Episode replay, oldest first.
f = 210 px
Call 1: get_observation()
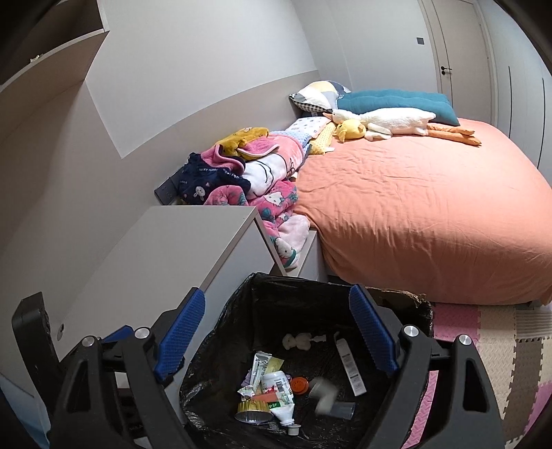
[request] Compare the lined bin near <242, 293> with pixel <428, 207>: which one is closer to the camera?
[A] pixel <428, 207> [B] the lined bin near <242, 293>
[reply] [B]
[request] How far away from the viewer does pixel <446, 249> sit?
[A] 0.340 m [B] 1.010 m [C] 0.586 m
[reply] [C]
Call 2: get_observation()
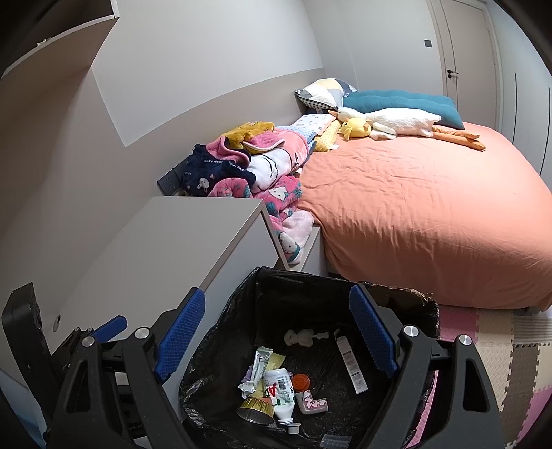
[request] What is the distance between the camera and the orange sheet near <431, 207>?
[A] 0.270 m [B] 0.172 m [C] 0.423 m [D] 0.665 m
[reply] [D]
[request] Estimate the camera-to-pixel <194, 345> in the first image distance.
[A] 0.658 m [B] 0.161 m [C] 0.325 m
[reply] [C]
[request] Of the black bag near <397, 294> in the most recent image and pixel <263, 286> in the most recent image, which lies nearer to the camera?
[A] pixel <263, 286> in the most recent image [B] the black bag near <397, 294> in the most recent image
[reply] [B]
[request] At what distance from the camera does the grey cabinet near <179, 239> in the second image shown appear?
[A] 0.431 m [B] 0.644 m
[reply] [A]
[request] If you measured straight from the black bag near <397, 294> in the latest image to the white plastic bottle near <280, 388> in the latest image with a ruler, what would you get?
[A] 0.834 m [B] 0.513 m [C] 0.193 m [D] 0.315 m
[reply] [D]
